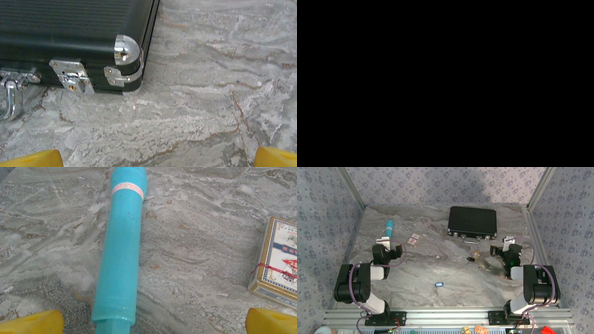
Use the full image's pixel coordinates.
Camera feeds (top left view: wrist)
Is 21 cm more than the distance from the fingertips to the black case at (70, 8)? yes
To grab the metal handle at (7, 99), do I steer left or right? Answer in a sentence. Relative to my fingers, the metal handle at (7, 99) is on my left.
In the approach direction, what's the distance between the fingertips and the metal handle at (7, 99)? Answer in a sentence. Along the tool axis, the metal handle at (7, 99) sits beyond the tool tip by 0.072 m.
